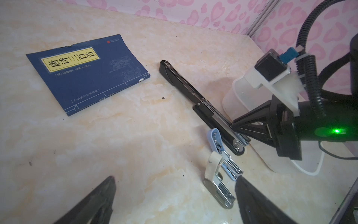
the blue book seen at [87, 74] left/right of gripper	left
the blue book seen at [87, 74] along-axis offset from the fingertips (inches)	7.8
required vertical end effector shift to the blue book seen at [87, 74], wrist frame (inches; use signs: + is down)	-1.5
